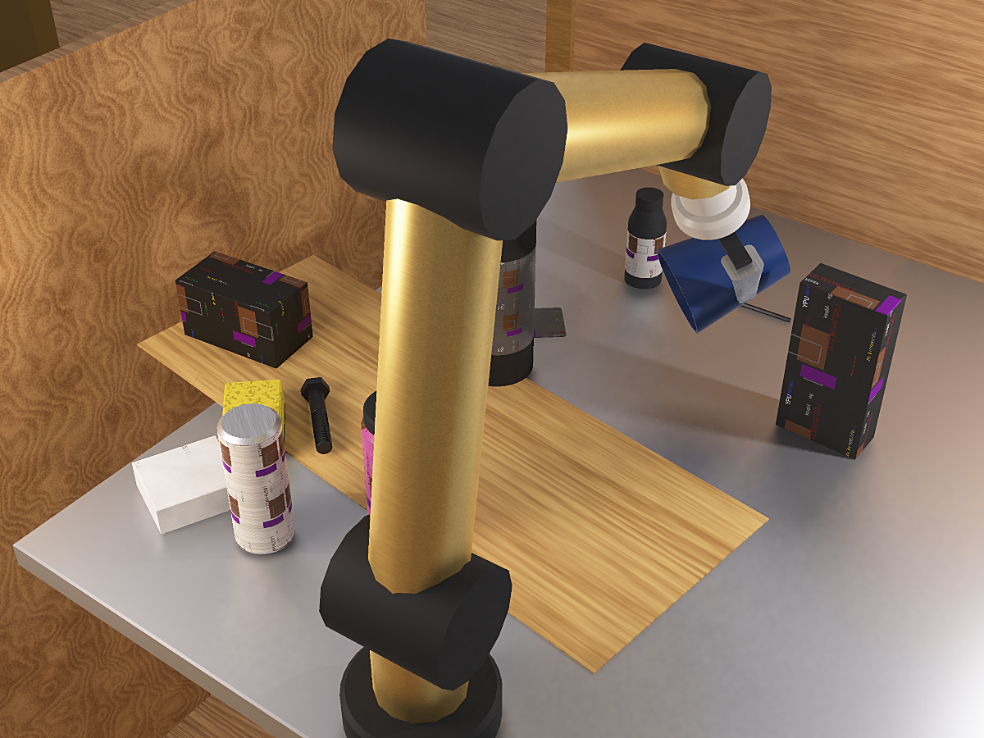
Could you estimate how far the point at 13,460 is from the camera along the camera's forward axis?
1492 mm

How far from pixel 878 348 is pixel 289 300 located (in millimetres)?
581

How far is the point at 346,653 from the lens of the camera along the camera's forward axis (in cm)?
106.6

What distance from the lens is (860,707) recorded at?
1.02 metres

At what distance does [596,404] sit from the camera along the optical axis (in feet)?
4.33

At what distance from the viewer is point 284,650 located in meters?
1.07

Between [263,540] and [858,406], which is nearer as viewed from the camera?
[263,540]

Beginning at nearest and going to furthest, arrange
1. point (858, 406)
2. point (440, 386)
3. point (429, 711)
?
point (440, 386) → point (429, 711) → point (858, 406)

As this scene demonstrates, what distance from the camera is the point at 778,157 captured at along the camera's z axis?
5.148 ft

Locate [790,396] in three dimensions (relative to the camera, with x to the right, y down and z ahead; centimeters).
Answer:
(28.7, 2.6, 126.4)

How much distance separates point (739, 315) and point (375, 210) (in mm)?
648

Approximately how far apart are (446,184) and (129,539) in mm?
592

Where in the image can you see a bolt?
(318, 412)

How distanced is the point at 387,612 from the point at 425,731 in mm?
122

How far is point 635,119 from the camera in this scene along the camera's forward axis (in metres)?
0.90

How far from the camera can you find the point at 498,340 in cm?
130.4

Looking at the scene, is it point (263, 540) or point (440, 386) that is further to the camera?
point (263, 540)

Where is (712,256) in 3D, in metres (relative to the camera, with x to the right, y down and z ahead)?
(0.209, -0.107, 1.241)
